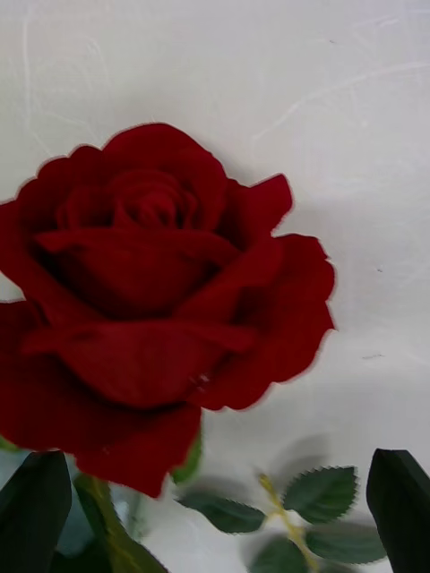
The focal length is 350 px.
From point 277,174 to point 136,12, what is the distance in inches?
2.48

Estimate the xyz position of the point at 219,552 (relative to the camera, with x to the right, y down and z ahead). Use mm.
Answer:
(6, 156, 205)

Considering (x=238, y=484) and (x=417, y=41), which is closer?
(x=417, y=41)

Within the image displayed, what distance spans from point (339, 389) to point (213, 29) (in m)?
0.140

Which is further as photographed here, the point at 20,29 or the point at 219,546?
the point at 219,546

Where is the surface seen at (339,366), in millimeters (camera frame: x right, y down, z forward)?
(54, 33, 147)

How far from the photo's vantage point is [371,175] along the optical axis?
11.5 centimetres

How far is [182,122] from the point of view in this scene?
113 millimetres

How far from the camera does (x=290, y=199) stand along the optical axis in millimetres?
114

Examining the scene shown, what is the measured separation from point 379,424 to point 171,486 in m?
0.109

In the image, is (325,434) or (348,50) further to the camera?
(325,434)

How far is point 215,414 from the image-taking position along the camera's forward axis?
0.162 metres

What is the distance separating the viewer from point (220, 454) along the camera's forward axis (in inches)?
6.77

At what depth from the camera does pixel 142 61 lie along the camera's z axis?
0.106 meters

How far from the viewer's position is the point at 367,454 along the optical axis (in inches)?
6.53

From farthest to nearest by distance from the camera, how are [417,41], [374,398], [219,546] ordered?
1. [219,546]
2. [374,398]
3. [417,41]

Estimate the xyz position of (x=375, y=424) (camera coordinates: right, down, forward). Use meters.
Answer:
(0.075, 0.062, 0.158)

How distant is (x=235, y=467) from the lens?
175mm

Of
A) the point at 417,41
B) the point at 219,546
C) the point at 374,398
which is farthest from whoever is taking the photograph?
the point at 219,546

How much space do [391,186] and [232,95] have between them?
0.197ft

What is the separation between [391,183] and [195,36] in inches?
3.03

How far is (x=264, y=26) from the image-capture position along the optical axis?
0.101 m

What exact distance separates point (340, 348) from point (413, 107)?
88mm
